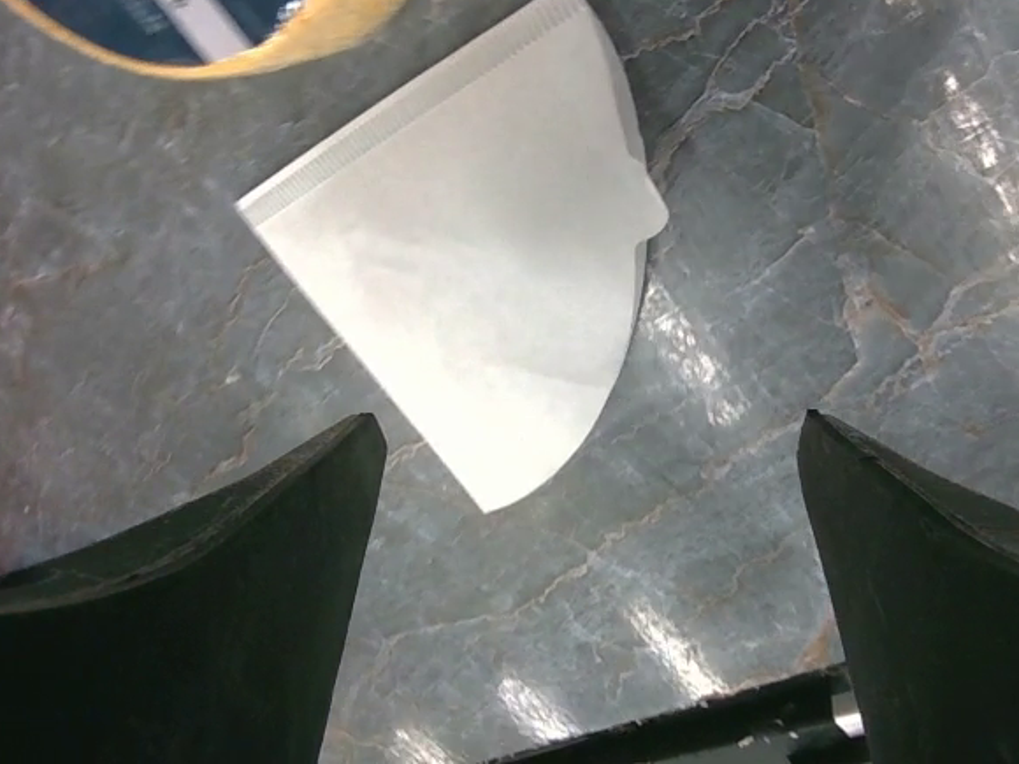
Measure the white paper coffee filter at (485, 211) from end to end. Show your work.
Actual size ≈ 9.5 cm
Edges: (401, 89), (610, 392)
Apparent size = sqrt((610 - 401)^2 + (392 - 89)^2) = 368 px
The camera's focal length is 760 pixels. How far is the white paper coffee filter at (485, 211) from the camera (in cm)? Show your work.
Depth = focal length * actual size / apparent size = 760 * 9.5 / 368 = 19.6 cm
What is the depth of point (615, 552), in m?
0.244
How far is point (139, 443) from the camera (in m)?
0.272
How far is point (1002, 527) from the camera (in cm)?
9.0
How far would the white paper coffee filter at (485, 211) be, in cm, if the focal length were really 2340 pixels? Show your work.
Depth = focal length * actual size / apparent size = 2340 * 9.5 / 368 = 60.4 cm
